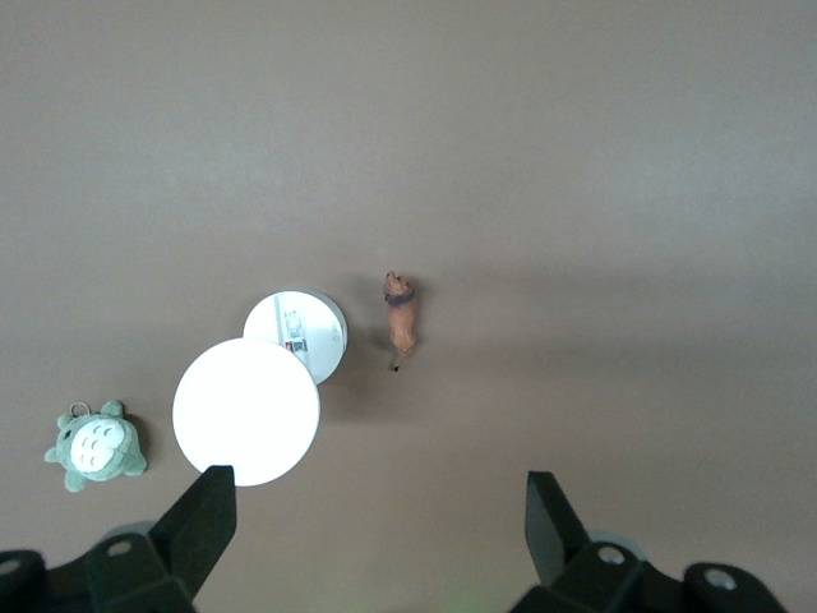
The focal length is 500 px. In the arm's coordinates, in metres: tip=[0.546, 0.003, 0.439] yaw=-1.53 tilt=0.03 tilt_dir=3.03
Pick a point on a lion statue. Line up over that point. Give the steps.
Lion statue: at (402, 321)
Where the gripper would land: (405, 325)
Gap right in the picture ≈ -0.003 m
Gap up in the picture ≈ 0.005 m
Picture right, in the arm's axes = (cos(yaw), sin(yaw)) = (cos(-1.53), sin(-1.53)) = (0.041, -0.999)
Picture up, in the arm's axes = (-sin(yaw), cos(yaw)) = (0.999, 0.041)
Move = gap right × picture right + gap up × picture up = -0.003 × (0.041, -0.999) + 0.005 × (0.999, 0.041) = (0.005, 0.003) m
Goal = tip + move = (0.546, 0.003) + (0.005, 0.003) = (0.551, 0.006) m
Length of the move = √(0.005² + 0.003²) = 0.006 m
Already lined up (within 0.02 m)? 0.006 < 0.02, so yes
